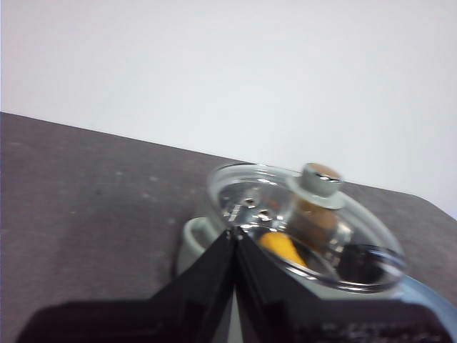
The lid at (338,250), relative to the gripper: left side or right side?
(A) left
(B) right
B

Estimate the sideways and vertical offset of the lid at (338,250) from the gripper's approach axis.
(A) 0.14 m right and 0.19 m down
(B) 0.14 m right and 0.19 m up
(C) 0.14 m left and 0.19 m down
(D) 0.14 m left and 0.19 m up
A

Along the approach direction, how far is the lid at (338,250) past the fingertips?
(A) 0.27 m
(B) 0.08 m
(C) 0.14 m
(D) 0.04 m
A

